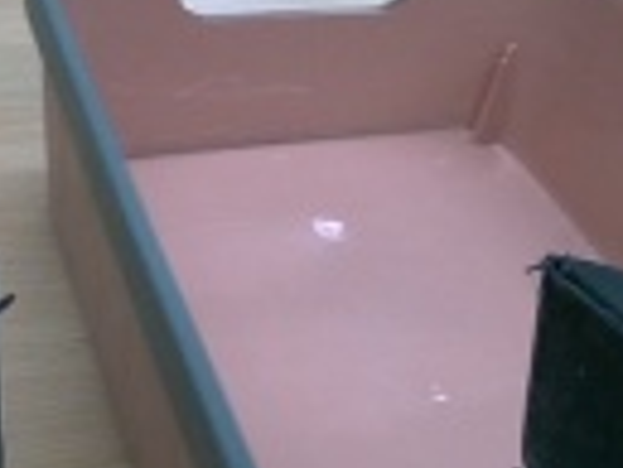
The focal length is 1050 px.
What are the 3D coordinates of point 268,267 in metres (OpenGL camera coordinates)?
(-0.015, -0.011, -0.332)

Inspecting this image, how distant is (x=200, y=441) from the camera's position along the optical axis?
0.558ft

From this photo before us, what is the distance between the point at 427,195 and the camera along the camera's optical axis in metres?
0.374

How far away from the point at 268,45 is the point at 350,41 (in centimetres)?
3.0

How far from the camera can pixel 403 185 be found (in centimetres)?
37.7

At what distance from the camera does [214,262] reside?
0.328 meters

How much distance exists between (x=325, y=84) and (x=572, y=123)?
8.4cm

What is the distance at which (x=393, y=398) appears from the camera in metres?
0.299

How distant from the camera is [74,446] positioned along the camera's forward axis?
0.875 ft

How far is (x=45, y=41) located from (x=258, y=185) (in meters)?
0.119

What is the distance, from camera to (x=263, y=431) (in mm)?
280

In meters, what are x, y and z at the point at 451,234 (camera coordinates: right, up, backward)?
(0.045, 0.000, -0.361)

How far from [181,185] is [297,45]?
62 mm

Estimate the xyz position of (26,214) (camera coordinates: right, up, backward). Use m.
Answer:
(-0.093, 0.006, -0.331)

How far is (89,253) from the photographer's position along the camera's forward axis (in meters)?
0.264

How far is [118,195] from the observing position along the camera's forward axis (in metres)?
0.207
